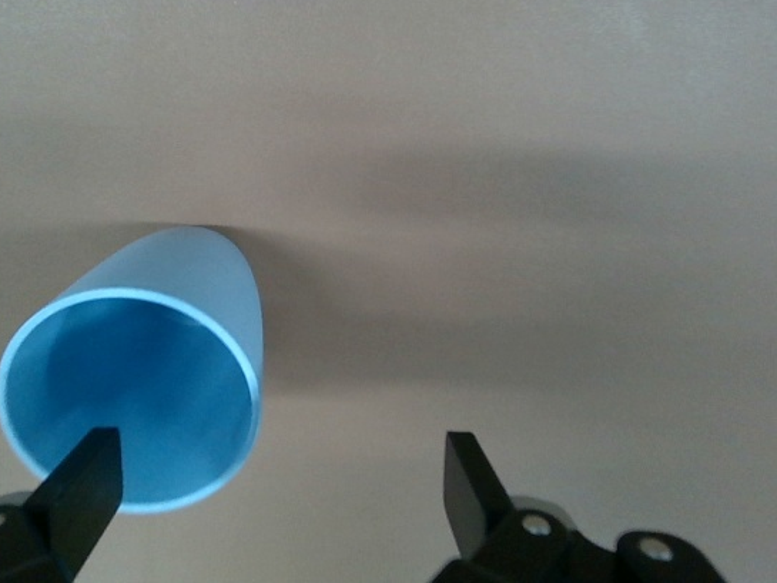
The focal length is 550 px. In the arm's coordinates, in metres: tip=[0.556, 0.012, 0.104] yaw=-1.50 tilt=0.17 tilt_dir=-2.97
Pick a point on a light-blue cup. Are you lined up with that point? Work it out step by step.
Light-blue cup: at (147, 348)
Where the gripper would land: (295, 303)
Error right in the picture ≈ -0.067 m
Error up in the picture ≈ -0.012 m
Picture right, in the arm's axes = (cos(yaw), sin(yaw)) = (cos(-1.50), sin(-1.50)) = (0.071, -0.997)
Picture up, in the arm's axes = (-sin(yaw), cos(yaw)) = (0.997, 0.071)
Move = error right * picture right + error up * picture up = -0.067 * (0.071, -0.997) + (-0.012) * (0.997, 0.071) = (-0.017, 0.066) m
New position = tip + move = (0.556, 0.012) + (-0.017, 0.066) = (0.539, 0.078) m
Length of the move = sqrt((-0.017)^2 + 0.066^2) = 0.068 m
Lined up (within 0.02 m)? 0.068 >= 0.02, so no
